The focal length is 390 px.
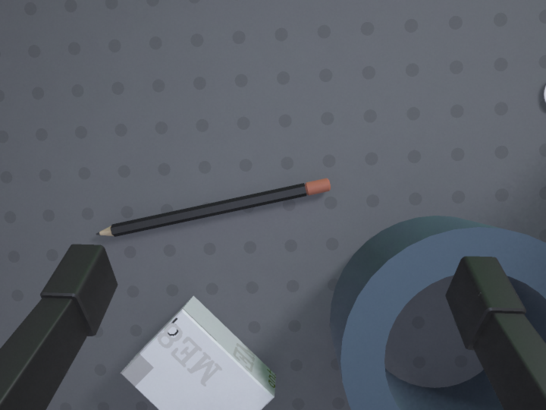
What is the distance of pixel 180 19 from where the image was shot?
20.7cm

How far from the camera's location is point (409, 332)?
213 mm

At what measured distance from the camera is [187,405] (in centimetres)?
19.8

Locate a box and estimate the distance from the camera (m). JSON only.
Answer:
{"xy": [199, 366], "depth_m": 0.196}

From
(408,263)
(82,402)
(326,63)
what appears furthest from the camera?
(82,402)

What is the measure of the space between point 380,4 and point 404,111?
56 millimetres

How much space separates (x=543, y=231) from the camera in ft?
0.676

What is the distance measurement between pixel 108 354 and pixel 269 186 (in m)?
0.132

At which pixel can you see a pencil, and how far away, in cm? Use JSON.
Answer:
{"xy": [218, 208], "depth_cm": 20.7}

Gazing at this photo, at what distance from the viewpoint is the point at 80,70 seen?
212 mm

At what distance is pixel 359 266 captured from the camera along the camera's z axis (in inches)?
7.41

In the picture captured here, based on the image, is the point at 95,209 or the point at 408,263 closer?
the point at 408,263

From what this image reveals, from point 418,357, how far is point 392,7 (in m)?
0.185

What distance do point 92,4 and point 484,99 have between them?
211 millimetres

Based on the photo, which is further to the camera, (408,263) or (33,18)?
(33,18)

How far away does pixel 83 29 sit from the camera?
210 millimetres

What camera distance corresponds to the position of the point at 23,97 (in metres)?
0.215

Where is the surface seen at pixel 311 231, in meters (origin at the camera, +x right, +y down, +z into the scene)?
(0.021, 0.015, 0.212)

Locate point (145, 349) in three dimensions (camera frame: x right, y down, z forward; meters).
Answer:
(-0.064, 0.072, 0.197)
